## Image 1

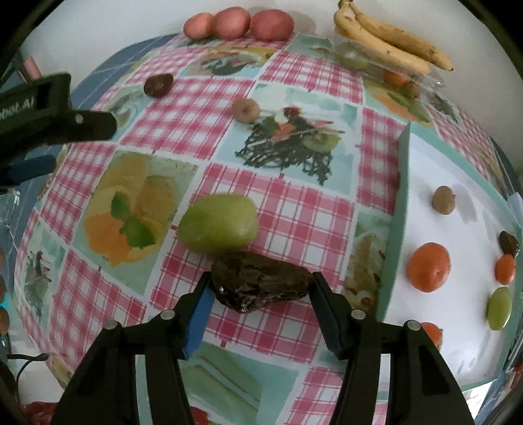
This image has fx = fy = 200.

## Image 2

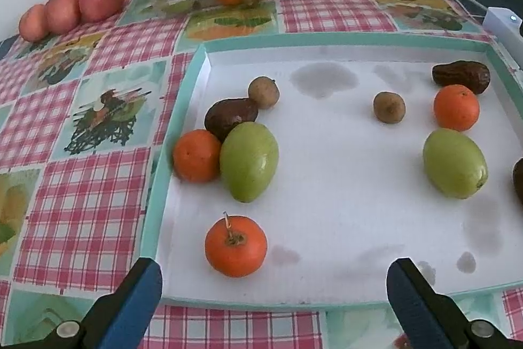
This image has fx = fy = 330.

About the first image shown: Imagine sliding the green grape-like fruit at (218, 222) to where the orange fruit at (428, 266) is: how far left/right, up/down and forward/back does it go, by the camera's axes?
right 14 cm, down 3 cm and back 1 cm
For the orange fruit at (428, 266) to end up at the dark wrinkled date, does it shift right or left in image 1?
left
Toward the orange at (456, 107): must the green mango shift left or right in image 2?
right
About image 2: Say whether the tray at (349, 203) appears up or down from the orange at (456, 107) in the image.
down
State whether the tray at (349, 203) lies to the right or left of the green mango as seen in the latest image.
right
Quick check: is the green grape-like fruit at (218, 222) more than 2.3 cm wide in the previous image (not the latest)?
yes
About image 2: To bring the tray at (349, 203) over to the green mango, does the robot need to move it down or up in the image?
up
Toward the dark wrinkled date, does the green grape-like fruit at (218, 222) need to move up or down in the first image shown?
down
